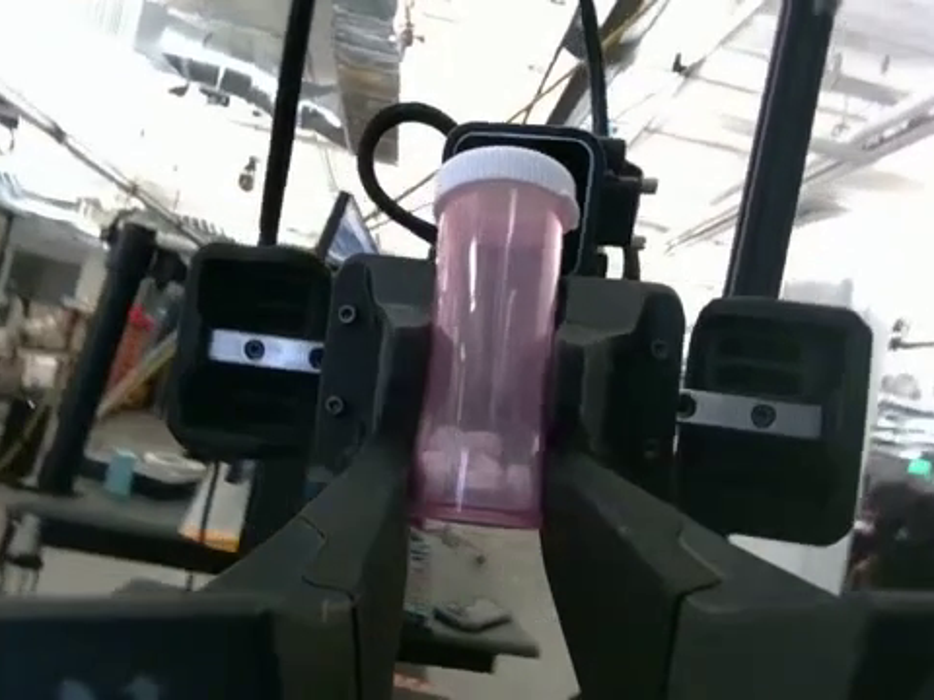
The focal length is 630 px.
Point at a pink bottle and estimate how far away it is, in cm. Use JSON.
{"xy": [508, 210], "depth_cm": 10.2}
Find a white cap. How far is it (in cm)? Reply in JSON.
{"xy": [491, 164], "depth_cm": 10.3}
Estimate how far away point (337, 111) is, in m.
3.633
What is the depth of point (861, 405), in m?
0.156
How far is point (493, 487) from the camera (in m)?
0.095
